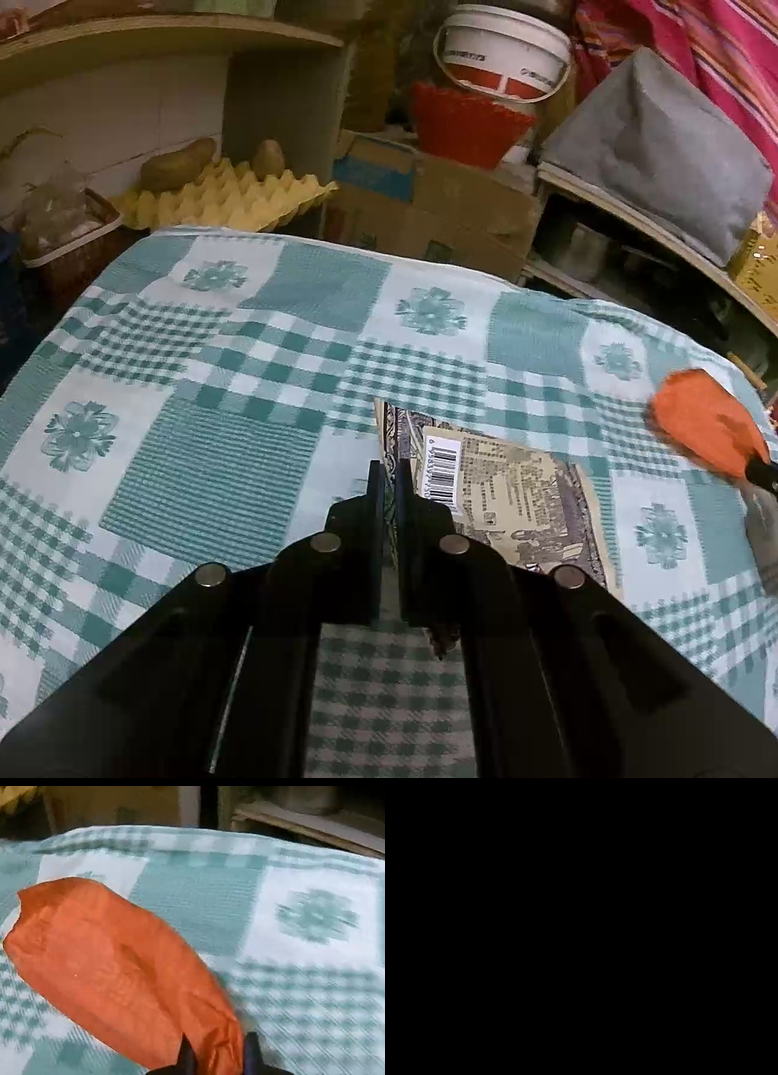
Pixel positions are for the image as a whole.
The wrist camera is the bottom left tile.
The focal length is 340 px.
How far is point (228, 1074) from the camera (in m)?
0.112
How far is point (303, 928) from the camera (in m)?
0.196
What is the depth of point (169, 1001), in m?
0.127
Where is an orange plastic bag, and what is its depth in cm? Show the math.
Location: (105, 967)
Endpoints: (100, 1041), (174, 930)
Span in the image = √((174 - 100)² + (1041 - 930)²) = 133 px
Physical span ≈ 5.7 cm
Distance from the camera = focal length · physical span / span in the image = 340 · 5.7 / 133 = 14.6 cm
